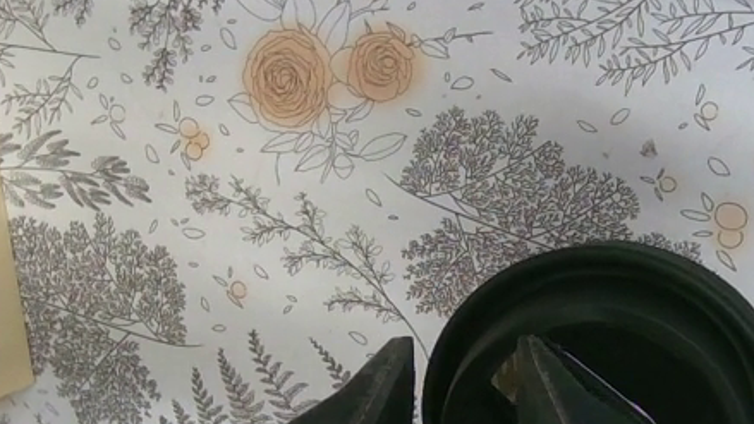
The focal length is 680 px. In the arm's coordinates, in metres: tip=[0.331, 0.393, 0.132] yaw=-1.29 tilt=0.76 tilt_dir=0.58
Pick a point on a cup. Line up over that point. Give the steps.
Cup: pixel (641, 366)
Where the gripper would land: (472, 346)
Gap right in the picture: about 0.038 m
Gap up in the picture: about -0.002 m
Picture right, in the arm's axes = (cos(yaw), sin(yaw)) = (cos(-1.29), sin(-1.29)) = (0.277, -0.961)
Picture up, in the arm's axes = (-sin(yaw), cos(yaw)) = (0.961, 0.277)
Move = gap right * picture right + gap up * picture up = 0.038 * (0.277, -0.961) + (-0.002) * (0.961, 0.277) = (0.009, -0.037) m
Goal = tip + move = (0.331, 0.393) + (0.009, -0.037) = (0.340, 0.356) m
Length of the move = sqrt(0.009^2 + (-0.037)^2) = 0.038 m
Lined up to begin with (within 0.02 m)? 0.038 >= 0.02, so no
